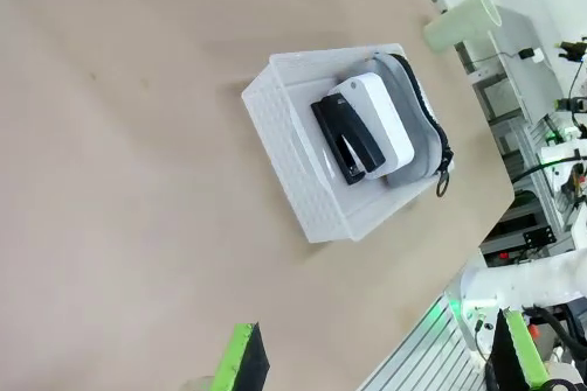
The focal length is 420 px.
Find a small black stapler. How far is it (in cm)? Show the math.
Pixel: (344, 137)
Opposite edges: (328, 96), (366, 170)
Size in the image = √((366 − 328)² + (170 − 96)²) = 83 px
True size ≈ 10.8 cm
Depth = focal length × true size ÷ size in the image = 420 × 10.8 ÷ 83 = 54.7 cm
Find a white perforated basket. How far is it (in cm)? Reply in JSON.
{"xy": [288, 117], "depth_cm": 42.9}
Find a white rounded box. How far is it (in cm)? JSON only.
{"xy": [377, 120], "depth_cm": 53.7}
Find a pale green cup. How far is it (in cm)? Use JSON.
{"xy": [464, 20], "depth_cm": 81.4}
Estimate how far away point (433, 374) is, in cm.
83.1
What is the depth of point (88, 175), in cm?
32.2
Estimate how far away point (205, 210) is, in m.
0.403
